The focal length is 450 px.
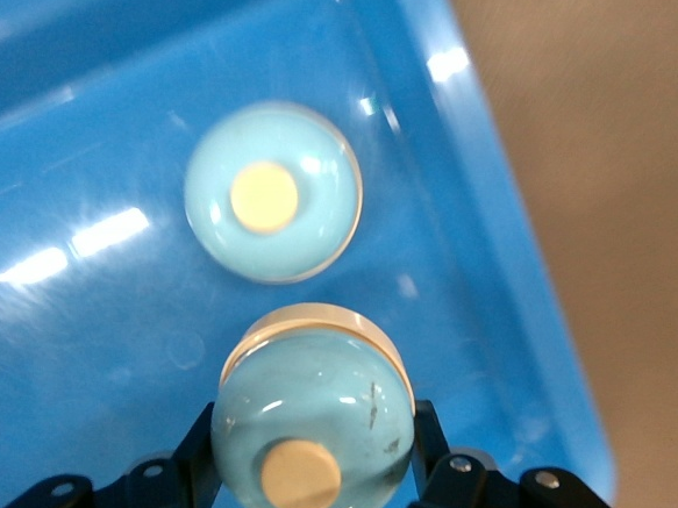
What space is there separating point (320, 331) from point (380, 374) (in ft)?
0.068

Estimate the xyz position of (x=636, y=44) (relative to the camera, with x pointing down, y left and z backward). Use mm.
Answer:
(-83, -118, -174)

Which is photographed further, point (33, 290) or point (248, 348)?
point (33, 290)

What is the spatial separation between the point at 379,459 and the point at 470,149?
0.099 meters

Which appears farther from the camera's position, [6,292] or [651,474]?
[651,474]

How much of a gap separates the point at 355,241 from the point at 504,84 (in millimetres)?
85

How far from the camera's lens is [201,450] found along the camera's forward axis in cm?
12.5

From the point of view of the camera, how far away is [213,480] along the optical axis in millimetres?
134

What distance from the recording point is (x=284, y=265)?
0.148 meters

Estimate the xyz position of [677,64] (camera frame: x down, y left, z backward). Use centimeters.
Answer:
(-7.6, -13.5, -17.6)

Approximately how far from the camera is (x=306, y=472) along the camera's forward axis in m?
0.113

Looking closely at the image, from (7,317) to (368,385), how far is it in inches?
6.10

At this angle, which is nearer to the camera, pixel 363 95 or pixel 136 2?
pixel 136 2

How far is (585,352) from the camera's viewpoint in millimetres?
193

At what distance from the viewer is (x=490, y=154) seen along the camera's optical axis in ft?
0.484

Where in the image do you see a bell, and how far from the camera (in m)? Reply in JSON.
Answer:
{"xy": [312, 441], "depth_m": 0.114}

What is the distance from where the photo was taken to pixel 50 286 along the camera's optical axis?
7.11 inches

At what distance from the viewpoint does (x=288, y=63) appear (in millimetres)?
171
